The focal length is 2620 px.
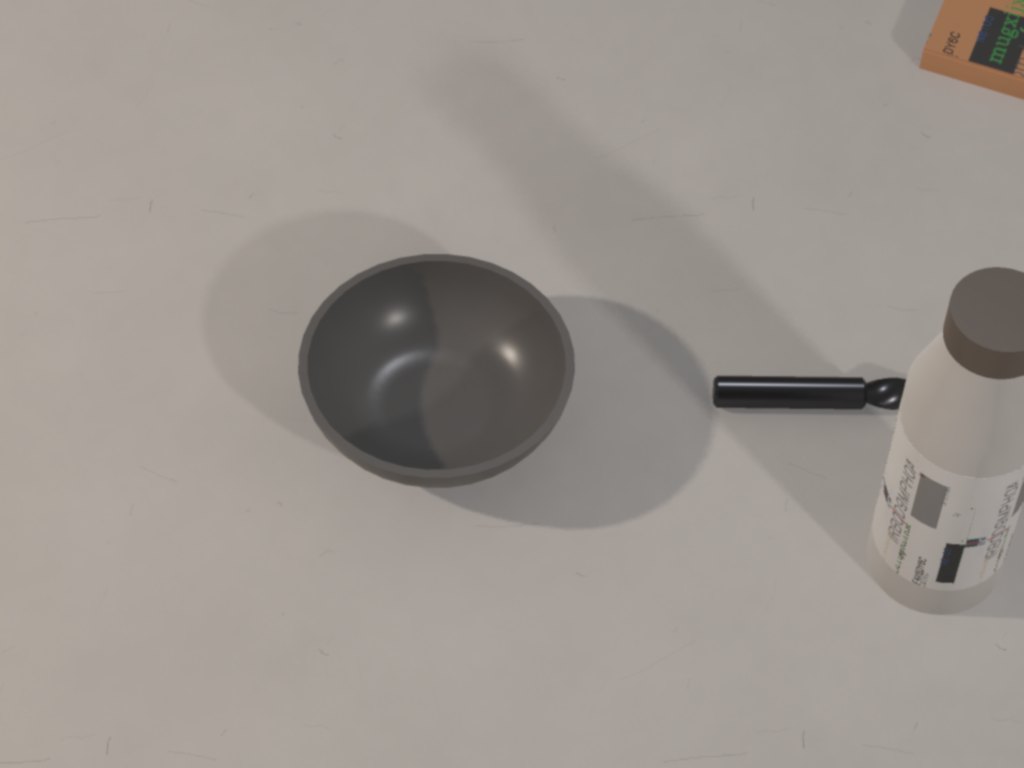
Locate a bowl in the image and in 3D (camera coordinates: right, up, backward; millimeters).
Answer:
[436, 369], at (-25, 5, -878)

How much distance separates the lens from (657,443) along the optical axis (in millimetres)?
867

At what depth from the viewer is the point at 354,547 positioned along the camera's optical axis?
2.759 ft

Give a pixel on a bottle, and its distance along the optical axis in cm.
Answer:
(956, 454), 75.9 cm

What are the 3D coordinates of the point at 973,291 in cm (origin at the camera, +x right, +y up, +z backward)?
(13.0, 2.6, -73.9)

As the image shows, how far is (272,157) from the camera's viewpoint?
93.6 cm

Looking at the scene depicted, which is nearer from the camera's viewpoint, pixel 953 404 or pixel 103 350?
pixel 953 404

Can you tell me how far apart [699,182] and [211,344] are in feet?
0.603

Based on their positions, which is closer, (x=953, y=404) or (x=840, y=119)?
(x=953, y=404)

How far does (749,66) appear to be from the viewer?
96.5 cm

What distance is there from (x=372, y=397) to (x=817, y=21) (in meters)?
0.239

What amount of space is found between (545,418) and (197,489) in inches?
4.55

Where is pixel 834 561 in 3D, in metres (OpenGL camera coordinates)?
(0.103, -0.057, -0.841)

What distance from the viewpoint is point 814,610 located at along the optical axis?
830 millimetres

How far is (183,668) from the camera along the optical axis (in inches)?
32.05

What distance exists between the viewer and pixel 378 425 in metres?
0.864

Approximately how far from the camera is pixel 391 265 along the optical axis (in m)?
0.872

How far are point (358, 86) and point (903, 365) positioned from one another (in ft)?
0.739

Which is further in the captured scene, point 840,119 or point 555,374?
point 840,119
